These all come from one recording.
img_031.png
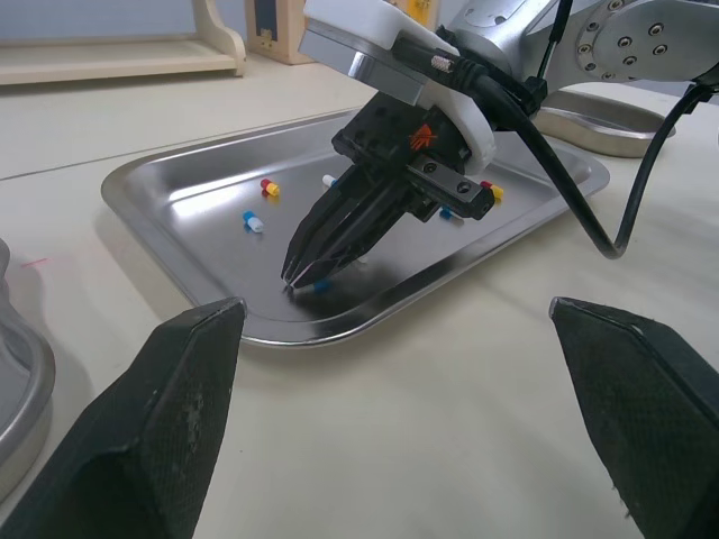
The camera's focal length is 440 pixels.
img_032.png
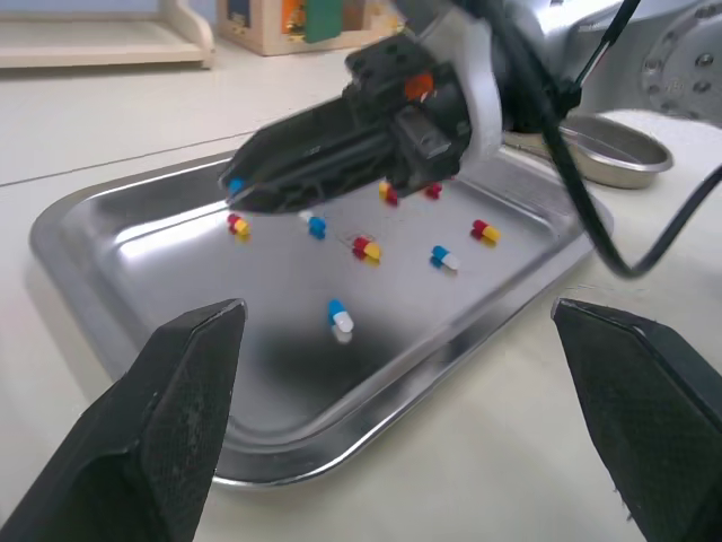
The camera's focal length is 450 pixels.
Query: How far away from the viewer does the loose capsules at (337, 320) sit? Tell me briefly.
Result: 218 millimetres from the camera.
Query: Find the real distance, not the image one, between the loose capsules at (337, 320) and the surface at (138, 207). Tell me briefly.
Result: roughly 142 millimetres
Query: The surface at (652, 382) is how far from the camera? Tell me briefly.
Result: Close to 70 millimetres.
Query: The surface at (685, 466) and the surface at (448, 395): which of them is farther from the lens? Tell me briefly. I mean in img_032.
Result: Farther: the surface at (448, 395)
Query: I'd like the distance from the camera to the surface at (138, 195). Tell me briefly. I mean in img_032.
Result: 260 millimetres or so.
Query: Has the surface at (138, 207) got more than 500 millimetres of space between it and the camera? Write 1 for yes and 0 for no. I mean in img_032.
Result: 0
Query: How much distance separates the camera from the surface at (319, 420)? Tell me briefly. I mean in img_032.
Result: Estimated at 178 millimetres.
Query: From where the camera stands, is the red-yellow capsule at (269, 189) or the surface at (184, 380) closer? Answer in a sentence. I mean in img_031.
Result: Pretty sure it's the surface at (184, 380).
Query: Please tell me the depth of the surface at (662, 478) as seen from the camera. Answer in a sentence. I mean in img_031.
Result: Its depth is about 66 millimetres.
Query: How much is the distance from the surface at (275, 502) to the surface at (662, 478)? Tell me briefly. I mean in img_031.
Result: approx 108 millimetres
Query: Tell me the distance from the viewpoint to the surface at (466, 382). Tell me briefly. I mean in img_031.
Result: 181 millimetres from the camera.
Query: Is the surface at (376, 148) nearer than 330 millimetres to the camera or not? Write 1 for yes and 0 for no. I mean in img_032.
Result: 1
